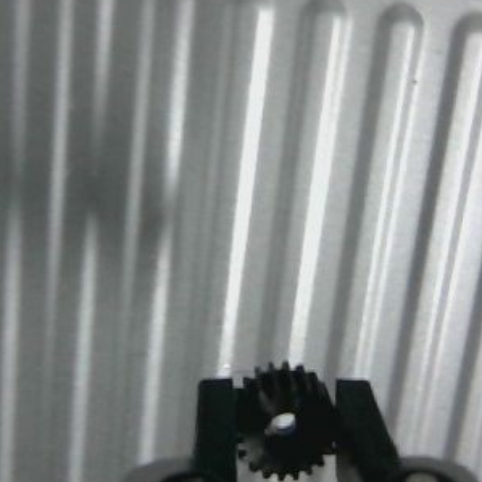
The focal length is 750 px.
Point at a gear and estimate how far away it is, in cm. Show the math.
Position in the image: (284, 408)
Edge pixels: (286, 363), (286, 476)
Span in pixels = 476 - 363 = 113 px
True span ≈ 2.3 cm
Distance from the camera = focal length * true span / span in pixels = 750 * 2.3 / 113 = 15.3 cm
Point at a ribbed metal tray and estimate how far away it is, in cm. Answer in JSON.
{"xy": [210, 118], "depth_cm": 20.8}
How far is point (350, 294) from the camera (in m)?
0.222
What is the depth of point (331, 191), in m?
0.215
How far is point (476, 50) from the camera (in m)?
0.208
